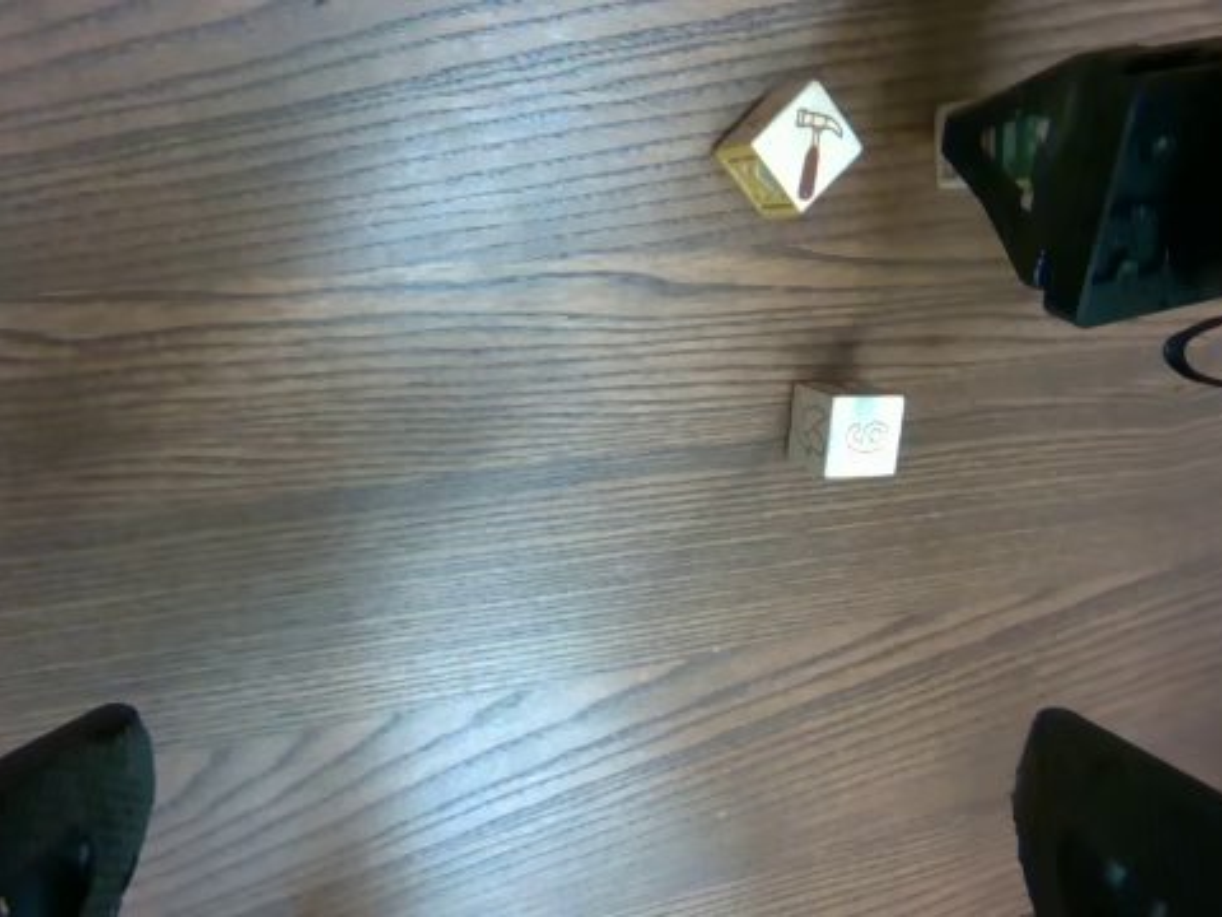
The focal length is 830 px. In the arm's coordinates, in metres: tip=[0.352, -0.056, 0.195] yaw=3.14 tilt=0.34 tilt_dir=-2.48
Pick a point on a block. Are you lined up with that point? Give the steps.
Block: pixel (790, 149)
Going straight down, the gripper lands at: (411, 416)
Error right in the image: about 0.121 m
Error up in the image: about 0.088 m
Image right, in the arm's axes = (cos(yaw), sin(yaw)) = (cos(3.14), sin(3.14)) = (-1.000, 0.002)
Image up, in the arm's axes = (-sin(yaw), cos(yaw)) = (-0.002, -1.000)
Move = error right * image right + error up * image up = 0.121 * (-1.000, 0.002) + 0.088 * (-0.002, -1.000) = (-0.121, -0.088) m
New position = tip + move = (0.352, -0.056) + (-0.121, -0.088) = (0.231, -0.144) m
Distance to move = sqrt((-0.121)^2 + (-0.088)^2) = 0.150 m
Lined up (within 0.02 m)? 0.150 >= 0.02, so no
